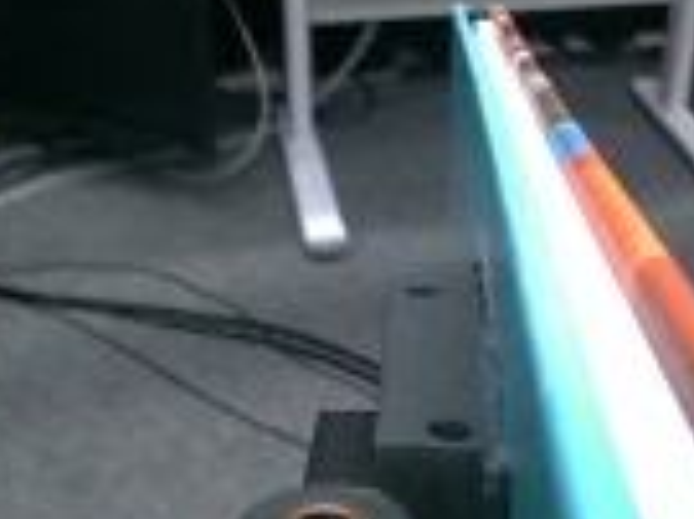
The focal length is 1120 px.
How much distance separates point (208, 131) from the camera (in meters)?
1.901

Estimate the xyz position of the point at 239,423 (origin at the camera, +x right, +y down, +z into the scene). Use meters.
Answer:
(-0.143, 0.224, 1.529)

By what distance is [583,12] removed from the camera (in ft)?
8.234

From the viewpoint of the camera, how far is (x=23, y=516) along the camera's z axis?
1.391 metres

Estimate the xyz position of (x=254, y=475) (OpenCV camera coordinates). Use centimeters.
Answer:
(-11.6, 27.9, 144.6)

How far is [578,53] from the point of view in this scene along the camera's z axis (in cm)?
254.2

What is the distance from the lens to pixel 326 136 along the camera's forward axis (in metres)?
2.249

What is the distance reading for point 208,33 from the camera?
180.6cm

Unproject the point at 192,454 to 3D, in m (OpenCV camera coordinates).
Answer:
(-0.199, 0.257, 1.479)

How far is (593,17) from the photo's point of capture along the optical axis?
251.6 centimetres

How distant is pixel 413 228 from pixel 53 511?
0.814 meters

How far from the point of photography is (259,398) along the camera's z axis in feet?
5.177

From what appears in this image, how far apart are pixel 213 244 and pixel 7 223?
368 millimetres

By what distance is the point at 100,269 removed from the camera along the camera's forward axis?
185.7cm
